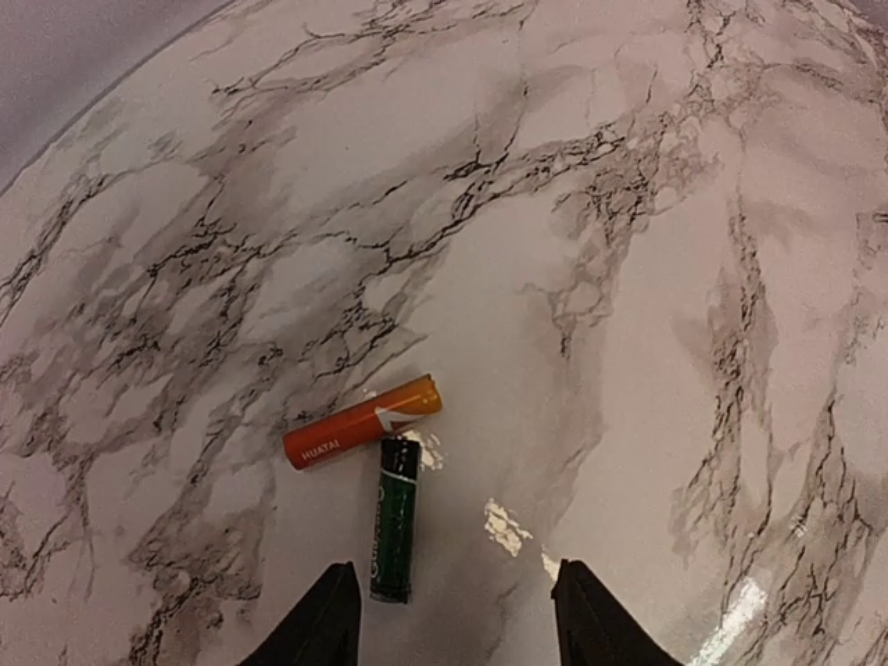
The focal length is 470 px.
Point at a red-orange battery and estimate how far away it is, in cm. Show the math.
Pixel: (403, 405)
Endpoints: (287, 456), (436, 392)
Span in pixels = sqrt((436 - 287)**2 + (456 - 392)**2) = 162 px
Physical span ~ 4.2 cm
Distance from the camera = focal length * physical span / span in pixels = 470 * 4.2 / 162 = 12.2 cm
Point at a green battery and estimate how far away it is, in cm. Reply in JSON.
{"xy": [396, 505], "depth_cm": 11.1}
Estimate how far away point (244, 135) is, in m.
0.16
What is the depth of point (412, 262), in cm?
14.1
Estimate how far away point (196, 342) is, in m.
0.13
